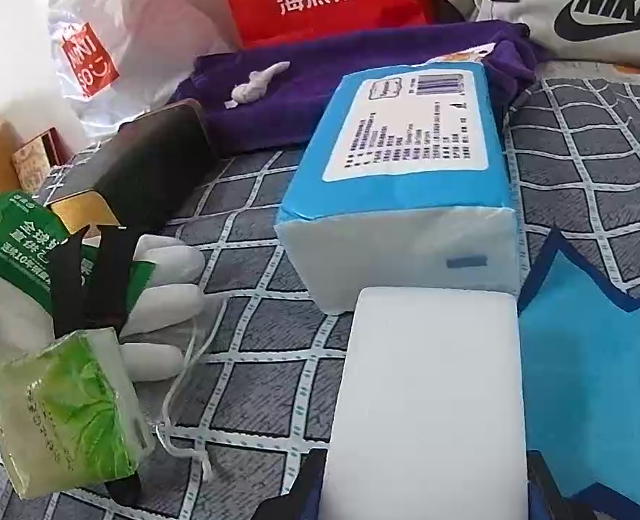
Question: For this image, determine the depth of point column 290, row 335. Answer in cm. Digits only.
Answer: 19.3

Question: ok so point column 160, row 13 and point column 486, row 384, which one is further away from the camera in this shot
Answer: point column 160, row 13

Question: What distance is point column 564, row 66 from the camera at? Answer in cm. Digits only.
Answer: 36.8

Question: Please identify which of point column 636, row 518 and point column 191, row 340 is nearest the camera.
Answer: point column 636, row 518

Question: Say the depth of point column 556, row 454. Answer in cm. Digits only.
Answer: 11.5

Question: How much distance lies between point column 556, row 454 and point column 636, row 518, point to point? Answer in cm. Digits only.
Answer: 3.4

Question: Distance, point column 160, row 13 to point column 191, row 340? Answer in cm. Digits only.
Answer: 44.3

